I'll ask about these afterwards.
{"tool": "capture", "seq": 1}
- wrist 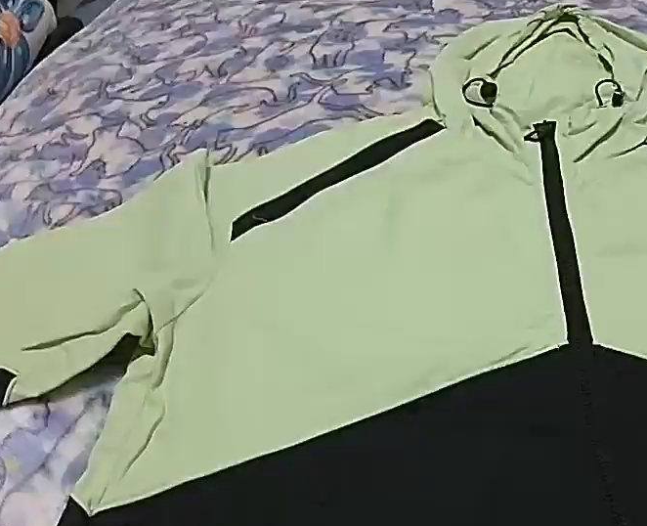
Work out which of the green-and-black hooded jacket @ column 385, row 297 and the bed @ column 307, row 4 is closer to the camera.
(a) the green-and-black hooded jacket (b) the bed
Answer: a
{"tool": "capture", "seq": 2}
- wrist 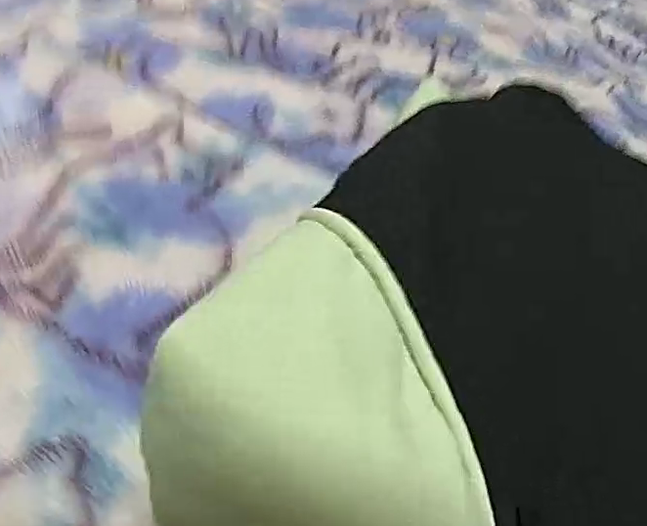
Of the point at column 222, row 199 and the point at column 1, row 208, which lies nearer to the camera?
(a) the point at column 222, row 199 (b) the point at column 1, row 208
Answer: b
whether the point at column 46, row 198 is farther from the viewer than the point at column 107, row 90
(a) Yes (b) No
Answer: b
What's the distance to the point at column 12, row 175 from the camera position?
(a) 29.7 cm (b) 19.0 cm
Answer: b
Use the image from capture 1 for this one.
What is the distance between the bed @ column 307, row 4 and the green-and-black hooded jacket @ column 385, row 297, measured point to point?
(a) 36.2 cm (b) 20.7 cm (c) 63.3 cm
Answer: c
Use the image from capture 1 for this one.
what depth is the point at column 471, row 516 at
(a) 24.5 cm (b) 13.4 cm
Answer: a
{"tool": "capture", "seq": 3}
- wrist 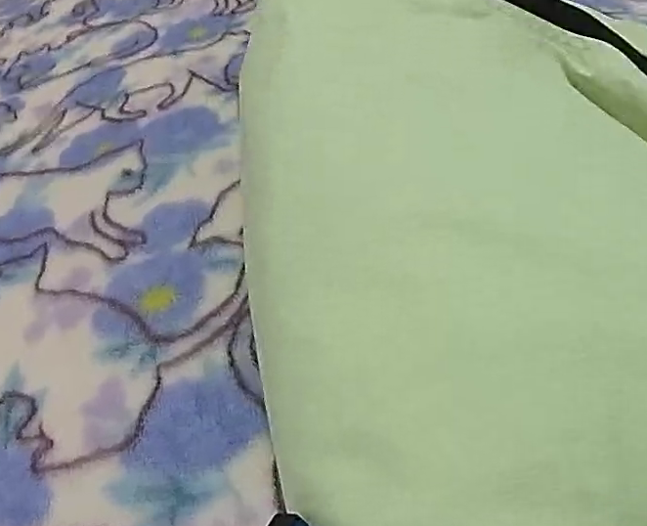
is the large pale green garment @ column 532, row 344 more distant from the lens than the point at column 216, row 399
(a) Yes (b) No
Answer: b
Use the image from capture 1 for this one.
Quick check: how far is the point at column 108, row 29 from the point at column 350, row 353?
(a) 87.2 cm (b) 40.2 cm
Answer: a
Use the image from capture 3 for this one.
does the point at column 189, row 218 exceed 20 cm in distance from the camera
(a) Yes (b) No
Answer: a
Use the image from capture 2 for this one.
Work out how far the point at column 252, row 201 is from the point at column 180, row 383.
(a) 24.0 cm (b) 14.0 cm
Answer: b
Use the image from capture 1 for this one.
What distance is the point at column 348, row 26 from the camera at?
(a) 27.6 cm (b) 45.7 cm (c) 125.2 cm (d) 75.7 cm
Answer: d
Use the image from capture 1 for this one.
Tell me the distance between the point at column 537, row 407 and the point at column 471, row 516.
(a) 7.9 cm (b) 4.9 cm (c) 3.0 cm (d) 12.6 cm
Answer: a
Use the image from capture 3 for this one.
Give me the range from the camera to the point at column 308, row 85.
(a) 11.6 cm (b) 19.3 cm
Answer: b
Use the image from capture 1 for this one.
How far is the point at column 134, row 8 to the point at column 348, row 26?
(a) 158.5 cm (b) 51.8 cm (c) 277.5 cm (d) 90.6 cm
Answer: b
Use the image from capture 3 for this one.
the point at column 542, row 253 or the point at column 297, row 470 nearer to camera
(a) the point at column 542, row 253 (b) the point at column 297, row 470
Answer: b
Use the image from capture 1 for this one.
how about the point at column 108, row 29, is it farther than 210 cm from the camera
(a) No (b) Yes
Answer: a
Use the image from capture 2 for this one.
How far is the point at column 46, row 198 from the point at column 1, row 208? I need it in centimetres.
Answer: 1.6 cm
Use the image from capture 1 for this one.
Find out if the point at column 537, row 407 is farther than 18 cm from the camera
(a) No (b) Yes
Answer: b
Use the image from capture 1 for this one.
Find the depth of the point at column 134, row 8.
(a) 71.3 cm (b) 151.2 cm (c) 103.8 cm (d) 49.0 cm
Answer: c
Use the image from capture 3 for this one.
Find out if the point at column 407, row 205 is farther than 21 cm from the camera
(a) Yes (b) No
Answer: b
